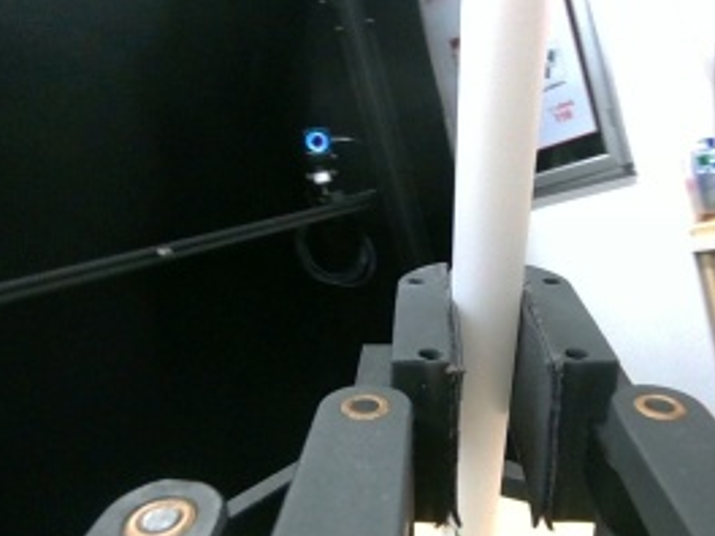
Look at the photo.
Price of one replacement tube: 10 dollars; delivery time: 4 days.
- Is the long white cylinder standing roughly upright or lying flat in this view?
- The white cylinder is roughly upright in this view.
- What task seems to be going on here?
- Gripping a long white rod or tube
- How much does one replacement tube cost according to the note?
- 10 dollars
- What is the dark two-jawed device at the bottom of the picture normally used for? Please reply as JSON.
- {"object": "robotic gripper", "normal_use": "grasping and holding objects"}
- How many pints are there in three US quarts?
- There are six pints in three US quarts.
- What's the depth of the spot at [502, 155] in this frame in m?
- roughly 0.08 meters
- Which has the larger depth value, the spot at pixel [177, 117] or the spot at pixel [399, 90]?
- the spot at pixel [399, 90]
